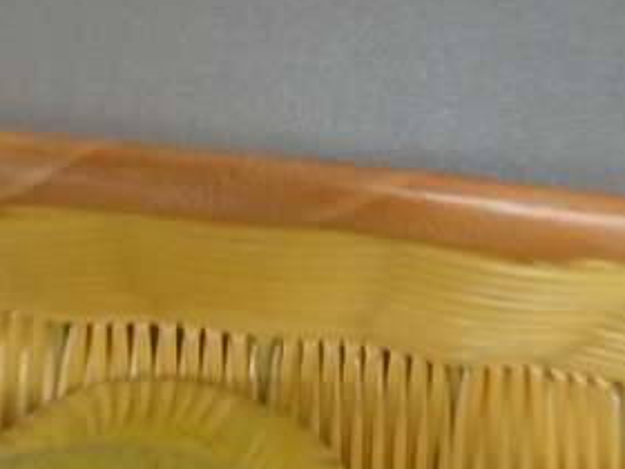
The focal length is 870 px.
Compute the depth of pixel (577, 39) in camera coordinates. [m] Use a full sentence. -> Pixel (577, 39) appears at a camera distance of 0.200 metres.
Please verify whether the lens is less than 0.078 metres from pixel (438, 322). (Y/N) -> N
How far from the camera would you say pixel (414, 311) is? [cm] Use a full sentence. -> The distance from the camera to pixel (414, 311) is 16.8 centimetres.
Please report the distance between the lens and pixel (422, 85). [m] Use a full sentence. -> The z-distance from the camera to pixel (422, 85) is 0.201 metres.
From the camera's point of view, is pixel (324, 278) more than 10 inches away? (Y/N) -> N
